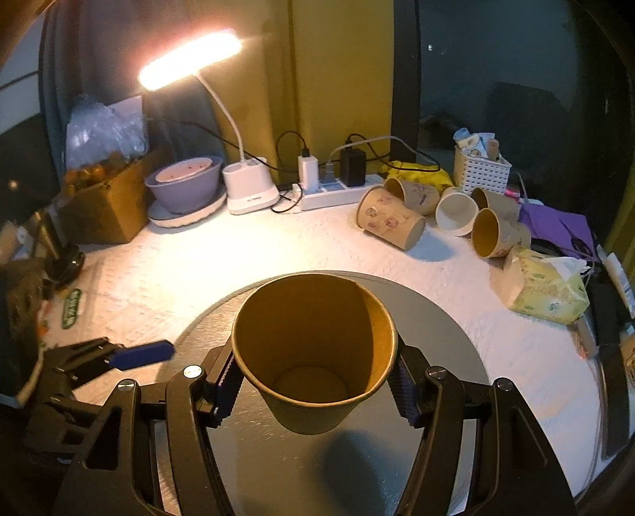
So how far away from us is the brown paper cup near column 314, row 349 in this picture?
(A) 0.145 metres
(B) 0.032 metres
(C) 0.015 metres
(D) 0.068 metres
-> (A)
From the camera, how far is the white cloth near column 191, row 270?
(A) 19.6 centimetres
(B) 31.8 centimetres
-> (B)
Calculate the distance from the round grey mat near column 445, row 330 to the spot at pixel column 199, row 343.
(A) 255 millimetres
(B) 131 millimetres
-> (A)
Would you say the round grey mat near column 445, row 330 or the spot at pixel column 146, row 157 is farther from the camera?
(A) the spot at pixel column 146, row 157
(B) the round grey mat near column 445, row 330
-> (A)
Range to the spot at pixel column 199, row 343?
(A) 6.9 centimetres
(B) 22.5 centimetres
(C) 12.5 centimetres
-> (B)
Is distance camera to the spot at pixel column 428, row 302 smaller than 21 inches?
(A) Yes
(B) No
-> (A)
